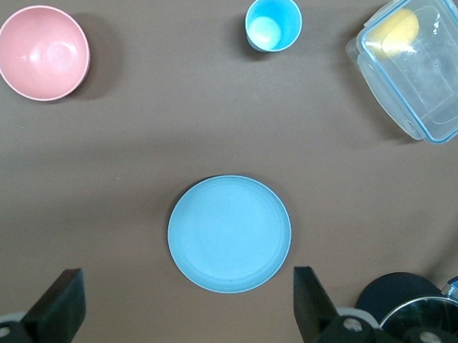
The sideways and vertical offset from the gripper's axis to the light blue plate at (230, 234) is 4 cm right and 14 cm down.
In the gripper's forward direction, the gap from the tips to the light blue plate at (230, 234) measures 42 cm.
